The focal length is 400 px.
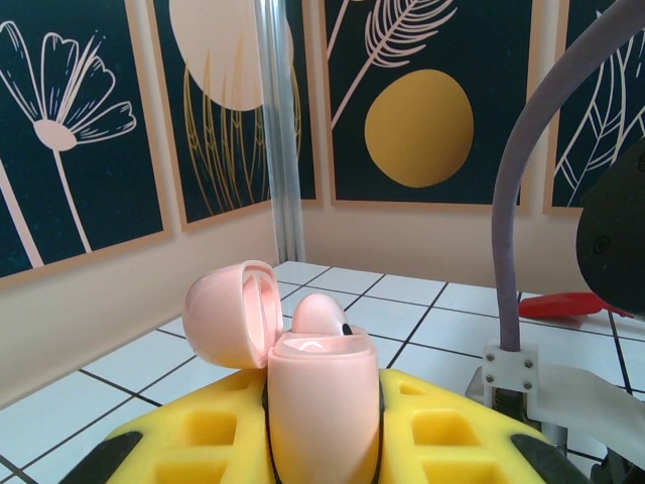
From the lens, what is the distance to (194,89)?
23.04 inches

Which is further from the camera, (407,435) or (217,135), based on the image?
(217,135)

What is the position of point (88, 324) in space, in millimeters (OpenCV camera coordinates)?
(-278, 95, 472)

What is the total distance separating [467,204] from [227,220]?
0.388 m

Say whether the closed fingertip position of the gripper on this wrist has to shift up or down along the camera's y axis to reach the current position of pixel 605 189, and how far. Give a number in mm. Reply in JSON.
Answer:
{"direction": "up", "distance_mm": 52}

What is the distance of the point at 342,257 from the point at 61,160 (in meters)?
0.476

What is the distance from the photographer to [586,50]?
0.278 ft

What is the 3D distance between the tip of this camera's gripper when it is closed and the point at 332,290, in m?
0.510

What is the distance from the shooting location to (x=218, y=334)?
0.072 metres

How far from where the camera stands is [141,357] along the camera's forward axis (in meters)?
0.446

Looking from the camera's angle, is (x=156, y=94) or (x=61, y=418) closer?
(x=61, y=418)

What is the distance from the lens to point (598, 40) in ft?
0.268

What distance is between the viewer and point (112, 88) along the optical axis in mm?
478

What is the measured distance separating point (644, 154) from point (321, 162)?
2.077 feet

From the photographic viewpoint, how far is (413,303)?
541 millimetres

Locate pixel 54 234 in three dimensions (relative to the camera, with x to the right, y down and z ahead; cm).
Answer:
(-29.3, -1.1, 43.5)

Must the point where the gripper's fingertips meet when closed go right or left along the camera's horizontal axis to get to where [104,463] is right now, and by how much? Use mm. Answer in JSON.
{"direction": "left", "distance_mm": 31}

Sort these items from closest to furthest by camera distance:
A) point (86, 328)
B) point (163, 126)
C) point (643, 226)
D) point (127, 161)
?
point (643, 226) → point (86, 328) → point (127, 161) → point (163, 126)

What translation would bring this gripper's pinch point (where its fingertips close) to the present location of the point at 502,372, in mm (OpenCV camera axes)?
(80, 23, 83)

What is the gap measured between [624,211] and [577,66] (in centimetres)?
5.7

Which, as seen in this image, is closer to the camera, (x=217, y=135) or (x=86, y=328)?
(x=86, y=328)

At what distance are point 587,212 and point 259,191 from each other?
0.639 metres

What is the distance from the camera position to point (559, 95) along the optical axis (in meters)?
0.098

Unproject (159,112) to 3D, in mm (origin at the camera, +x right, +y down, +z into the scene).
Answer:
(-218, -179, 538)

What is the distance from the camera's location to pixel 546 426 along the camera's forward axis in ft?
0.535

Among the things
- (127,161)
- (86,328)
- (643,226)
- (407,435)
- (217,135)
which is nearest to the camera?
(407,435)

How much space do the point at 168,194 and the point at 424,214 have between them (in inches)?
15.73
